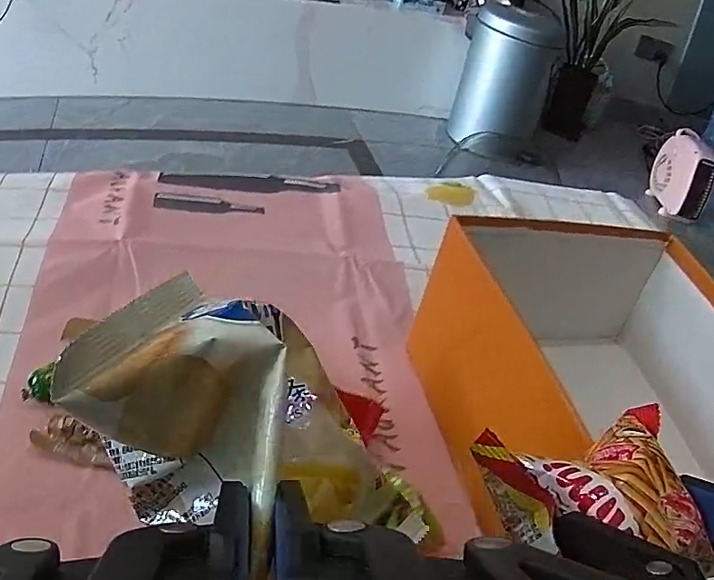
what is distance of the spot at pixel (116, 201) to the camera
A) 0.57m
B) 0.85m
A) 0.57m
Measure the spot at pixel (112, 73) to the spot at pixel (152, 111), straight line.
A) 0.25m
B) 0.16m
B) 0.16m
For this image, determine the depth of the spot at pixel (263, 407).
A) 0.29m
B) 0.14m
B) 0.14m
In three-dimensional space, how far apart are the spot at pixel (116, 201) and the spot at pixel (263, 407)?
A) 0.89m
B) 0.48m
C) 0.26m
B) 0.48m
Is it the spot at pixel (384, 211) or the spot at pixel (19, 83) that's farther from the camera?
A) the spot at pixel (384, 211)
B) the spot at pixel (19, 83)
B) the spot at pixel (19, 83)
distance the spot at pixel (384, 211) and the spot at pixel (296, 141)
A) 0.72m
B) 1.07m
B) 1.07m
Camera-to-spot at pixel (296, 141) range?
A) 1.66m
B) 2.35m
A) 1.66m
